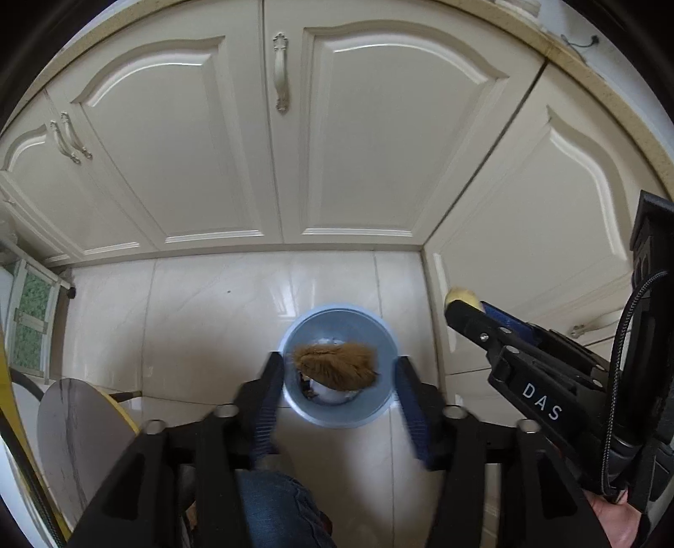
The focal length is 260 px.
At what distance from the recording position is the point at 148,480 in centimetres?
4.5

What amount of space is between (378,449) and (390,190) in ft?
2.029

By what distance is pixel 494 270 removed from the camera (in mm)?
551

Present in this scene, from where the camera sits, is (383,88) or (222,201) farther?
(222,201)

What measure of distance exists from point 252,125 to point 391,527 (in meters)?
0.948

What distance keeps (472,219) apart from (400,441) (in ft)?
1.955

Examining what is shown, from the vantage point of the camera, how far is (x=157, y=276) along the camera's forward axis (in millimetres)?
705

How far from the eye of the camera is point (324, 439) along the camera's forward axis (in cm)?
64.1

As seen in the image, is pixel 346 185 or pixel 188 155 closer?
pixel 188 155

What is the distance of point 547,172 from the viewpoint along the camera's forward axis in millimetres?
341

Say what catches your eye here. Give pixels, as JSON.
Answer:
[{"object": "blue bin", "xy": [295, 400]}, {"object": "brown fuzzy scrap", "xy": [335, 364]}]

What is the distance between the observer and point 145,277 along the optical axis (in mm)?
694

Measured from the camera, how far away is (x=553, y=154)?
0.314 metres

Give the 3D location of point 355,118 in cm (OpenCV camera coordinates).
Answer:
(2.2, -25.9, 33.1)

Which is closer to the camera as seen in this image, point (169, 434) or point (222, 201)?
point (169, 434)

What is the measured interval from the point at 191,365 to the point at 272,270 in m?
0.347

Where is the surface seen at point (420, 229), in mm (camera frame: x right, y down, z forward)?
(191, -169, 622)

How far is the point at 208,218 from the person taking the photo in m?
0.520
